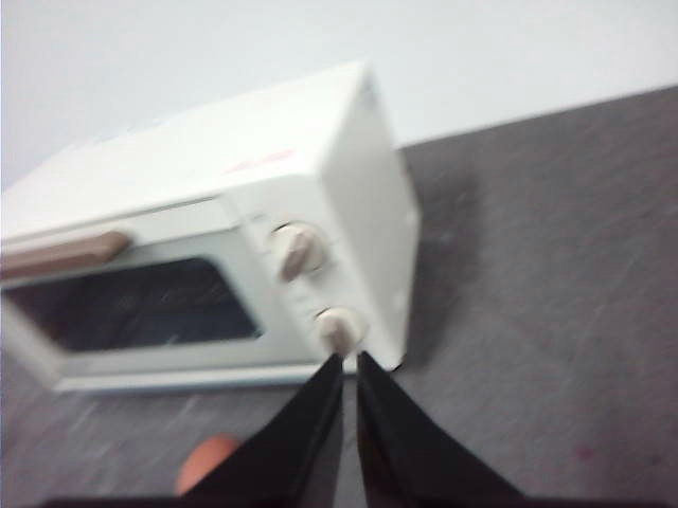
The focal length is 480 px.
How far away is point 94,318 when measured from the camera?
0.50 meters

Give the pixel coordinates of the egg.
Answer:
(207, 464)

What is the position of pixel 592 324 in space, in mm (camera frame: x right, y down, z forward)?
(188, 55, 369)

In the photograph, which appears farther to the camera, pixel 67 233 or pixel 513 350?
pixel 513 350

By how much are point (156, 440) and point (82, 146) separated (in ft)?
1.03

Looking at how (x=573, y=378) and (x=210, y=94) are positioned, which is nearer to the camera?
(x=573, y=378)

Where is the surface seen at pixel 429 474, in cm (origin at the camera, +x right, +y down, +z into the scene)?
(1.2, 3.2, 6.9)

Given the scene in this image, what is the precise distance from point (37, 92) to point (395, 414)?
3.036ft

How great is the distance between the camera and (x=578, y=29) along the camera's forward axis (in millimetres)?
604

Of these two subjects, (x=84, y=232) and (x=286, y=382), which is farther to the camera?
(x=286, y=382)

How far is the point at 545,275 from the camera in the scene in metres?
0.43

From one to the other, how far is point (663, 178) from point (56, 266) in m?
0.54

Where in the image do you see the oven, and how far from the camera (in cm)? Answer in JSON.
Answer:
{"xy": [213, 232], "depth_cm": 30.7}

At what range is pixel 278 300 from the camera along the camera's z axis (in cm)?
33.7

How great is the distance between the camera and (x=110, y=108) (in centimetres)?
78.9

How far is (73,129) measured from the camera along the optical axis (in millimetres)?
826

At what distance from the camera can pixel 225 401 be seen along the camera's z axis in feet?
1.40

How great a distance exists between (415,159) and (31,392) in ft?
1.84

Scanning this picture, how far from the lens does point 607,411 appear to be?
311 mm
